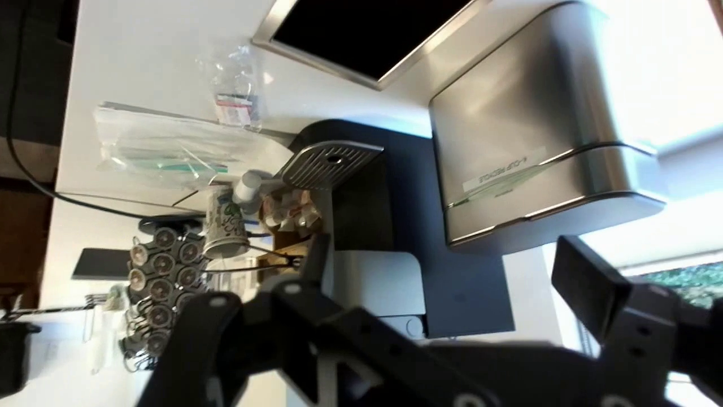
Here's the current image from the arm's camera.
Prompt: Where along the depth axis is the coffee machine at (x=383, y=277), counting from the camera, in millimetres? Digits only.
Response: 576

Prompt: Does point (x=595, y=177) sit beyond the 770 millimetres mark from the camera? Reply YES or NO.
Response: NO

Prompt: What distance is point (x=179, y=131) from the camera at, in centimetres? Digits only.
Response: 61.6

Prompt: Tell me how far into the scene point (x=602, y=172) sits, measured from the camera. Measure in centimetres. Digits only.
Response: 38.2

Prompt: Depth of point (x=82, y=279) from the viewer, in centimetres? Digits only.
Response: 158.0

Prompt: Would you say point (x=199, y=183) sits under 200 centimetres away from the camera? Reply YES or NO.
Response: YES

